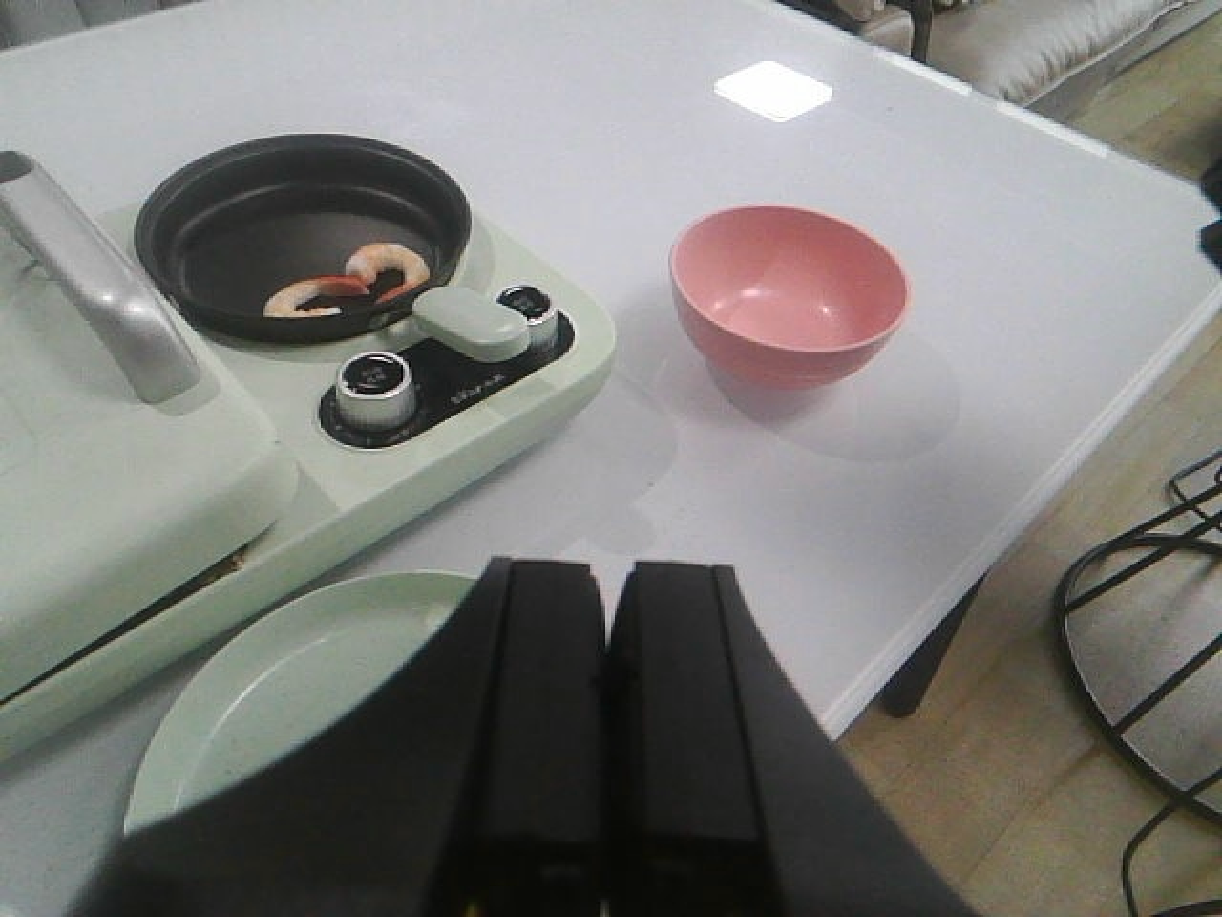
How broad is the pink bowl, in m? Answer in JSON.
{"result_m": 0.132}
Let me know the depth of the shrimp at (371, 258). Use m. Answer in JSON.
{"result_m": 0.492}
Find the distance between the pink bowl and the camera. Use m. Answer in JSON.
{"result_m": 0.579}
